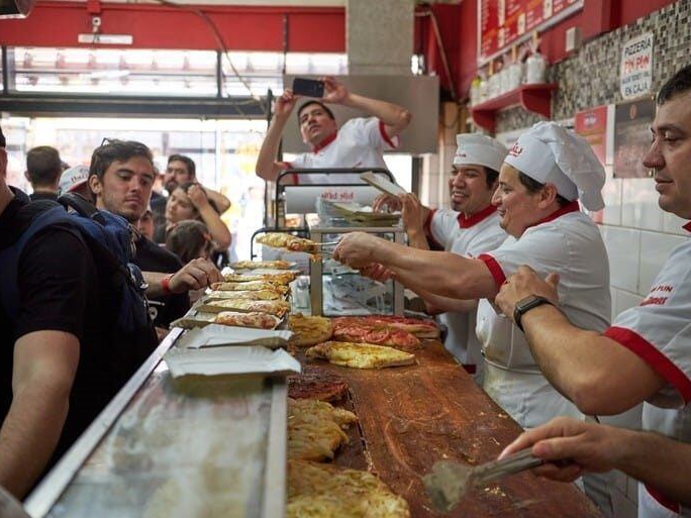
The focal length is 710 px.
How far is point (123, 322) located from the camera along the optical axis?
1.90 metres

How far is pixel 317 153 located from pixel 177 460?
3.58 meters

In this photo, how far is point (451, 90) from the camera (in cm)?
748

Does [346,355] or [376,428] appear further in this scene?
[346,355]

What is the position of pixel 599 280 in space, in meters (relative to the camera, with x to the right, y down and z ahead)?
(0.86, 0.07, 2.40)

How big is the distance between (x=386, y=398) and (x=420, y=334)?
2.75ft

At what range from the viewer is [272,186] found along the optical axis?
19.6ft

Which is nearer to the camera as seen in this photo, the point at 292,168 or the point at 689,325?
the point at 689,325

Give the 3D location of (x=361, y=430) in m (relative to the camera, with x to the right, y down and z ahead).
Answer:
(0.04, 0.48, 1.98)

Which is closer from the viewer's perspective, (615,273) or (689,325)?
(689,325)

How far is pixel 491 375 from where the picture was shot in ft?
8.95

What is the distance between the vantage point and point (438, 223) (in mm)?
4195

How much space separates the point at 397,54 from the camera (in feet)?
18.9

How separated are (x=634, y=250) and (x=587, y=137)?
0.79 m

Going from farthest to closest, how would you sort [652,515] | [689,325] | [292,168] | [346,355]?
1. [292,168]
2. [346,355]
3. [652,515]
4. [689,325]

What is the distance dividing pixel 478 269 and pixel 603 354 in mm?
855

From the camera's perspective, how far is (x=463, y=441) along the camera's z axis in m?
1.87

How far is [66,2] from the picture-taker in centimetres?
780

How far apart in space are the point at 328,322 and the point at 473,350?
89cm

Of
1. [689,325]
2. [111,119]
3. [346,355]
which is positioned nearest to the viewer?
[689,325]

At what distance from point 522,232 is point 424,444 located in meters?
0.99

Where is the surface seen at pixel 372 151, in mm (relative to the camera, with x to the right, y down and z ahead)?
(172, -689, 4596)

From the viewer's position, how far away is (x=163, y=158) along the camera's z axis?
7853mm
